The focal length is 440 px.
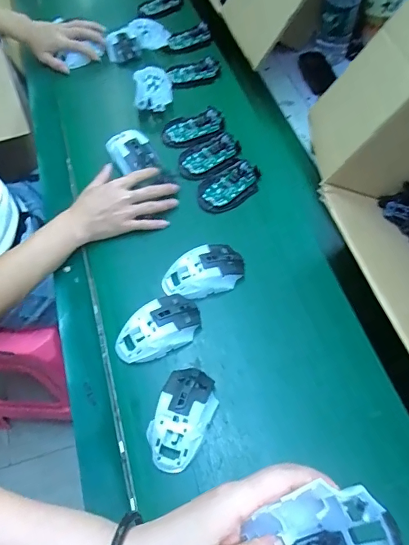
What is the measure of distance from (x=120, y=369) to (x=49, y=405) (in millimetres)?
654

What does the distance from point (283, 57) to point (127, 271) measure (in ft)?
1.863

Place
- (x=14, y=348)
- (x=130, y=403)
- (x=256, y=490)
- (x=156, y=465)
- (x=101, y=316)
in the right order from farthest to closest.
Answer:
(x=14, y=348)
(x=101, y=316)
(x=130, y=403)
(x=156, y=465)
(x=256, y=490)

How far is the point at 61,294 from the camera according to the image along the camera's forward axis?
2.069ft

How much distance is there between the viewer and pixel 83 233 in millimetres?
633

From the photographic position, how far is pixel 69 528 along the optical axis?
0.263 metres

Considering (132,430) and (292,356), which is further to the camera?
(292,356)

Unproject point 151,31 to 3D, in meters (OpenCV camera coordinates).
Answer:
(-0.113, -0.511, 0.922)

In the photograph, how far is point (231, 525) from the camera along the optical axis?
0.847ft

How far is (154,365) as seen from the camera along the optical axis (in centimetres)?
56.8

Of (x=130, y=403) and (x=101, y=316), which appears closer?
(x=130, y=403)

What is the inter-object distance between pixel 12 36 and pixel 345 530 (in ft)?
3.335

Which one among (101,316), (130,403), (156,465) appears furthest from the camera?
(101,316)

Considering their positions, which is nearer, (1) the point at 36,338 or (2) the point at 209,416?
(2) the point at 209,416

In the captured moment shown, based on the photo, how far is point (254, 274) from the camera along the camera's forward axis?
632 mm

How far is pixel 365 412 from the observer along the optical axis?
0.533m

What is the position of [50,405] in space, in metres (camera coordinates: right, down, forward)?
(-0.396, 0.342, 1.119)

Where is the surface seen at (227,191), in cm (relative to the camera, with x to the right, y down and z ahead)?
(3.7, -13.2, 70.6)

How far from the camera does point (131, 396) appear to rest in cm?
54.8

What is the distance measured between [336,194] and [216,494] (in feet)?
1.373

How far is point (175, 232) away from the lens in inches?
26.62

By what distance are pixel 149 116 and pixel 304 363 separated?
540mm

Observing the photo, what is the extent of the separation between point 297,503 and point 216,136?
626mm
